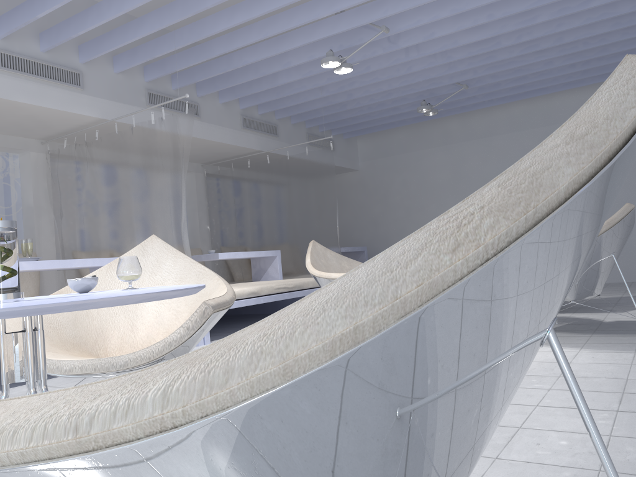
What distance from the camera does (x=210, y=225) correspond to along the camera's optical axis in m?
7.25

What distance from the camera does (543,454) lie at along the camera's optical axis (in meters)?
1.48

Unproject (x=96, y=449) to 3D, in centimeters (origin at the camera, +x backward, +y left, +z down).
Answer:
(-36, 15, 14)

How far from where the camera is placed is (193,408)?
0.35 meters

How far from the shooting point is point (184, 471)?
374 mm

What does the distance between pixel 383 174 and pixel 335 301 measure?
27.8ft

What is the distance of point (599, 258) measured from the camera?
10.4ft

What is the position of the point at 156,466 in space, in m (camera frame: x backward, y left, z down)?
(-0.37, 0.11, 0.15)

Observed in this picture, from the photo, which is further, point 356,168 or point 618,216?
point 356,168

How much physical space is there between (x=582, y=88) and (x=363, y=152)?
3.27 meters

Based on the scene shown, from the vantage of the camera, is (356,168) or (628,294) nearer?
(628,294)

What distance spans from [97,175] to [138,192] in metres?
0.61

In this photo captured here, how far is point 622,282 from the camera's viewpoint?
22.4 ft

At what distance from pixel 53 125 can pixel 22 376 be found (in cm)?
435

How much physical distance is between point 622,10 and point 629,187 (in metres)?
2.87

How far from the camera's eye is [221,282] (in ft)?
7.44

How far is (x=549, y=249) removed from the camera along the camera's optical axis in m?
0.45

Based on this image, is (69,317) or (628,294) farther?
(628,294)

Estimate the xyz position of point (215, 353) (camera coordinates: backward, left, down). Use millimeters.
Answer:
(-362, 67, 75)

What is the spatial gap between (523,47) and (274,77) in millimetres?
2525

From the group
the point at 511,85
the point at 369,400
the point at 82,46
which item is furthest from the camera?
the point at 511,85

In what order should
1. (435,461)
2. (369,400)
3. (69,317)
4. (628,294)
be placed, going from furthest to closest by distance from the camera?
(628,294) > (69,317) > (435,461) > (369,400)

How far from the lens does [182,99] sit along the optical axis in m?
5.72
